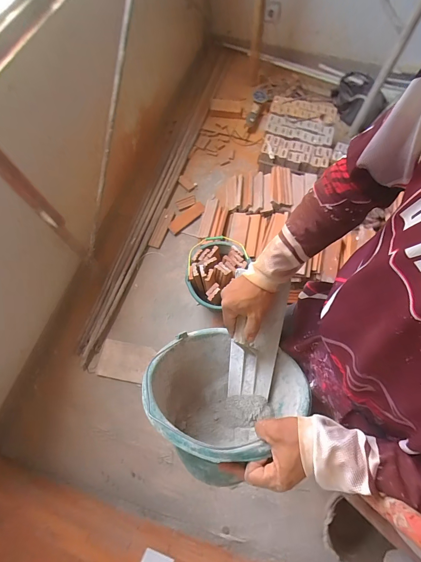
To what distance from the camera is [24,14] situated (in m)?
0.829

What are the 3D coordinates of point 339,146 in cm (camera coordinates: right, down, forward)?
(64.6, -67.5, 146.3)

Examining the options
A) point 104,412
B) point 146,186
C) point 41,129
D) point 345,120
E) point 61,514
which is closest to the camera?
point 61,514

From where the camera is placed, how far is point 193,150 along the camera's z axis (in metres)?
1.724

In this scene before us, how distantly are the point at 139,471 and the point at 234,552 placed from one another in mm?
438

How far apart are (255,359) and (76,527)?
0.834m

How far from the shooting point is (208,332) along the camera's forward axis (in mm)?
604

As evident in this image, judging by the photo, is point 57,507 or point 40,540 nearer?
point 40,540

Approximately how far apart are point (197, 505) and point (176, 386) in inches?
33.29

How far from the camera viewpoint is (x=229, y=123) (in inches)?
68.44

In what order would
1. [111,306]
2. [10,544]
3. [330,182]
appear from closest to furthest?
[330,182]
[10,544]
[111,306]

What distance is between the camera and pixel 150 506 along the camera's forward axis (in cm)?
109.7

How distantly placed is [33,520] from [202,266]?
3.141ft

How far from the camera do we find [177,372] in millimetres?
575

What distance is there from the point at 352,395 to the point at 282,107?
1615 millimetres

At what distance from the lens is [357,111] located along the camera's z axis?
170.9 centimetres

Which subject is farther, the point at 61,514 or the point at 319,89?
the point at 319,89

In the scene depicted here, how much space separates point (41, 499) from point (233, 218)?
1311mm

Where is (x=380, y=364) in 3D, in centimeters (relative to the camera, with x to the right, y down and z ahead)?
(18.0, 8.9, 30.7)

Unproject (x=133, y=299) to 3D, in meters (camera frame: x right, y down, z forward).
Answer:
(-0.368, 0.090, 1.393)

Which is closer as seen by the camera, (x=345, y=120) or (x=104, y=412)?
(x=104, y=412)

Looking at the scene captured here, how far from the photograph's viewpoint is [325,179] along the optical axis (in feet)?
1.411

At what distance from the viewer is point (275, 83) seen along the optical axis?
6.099 ft
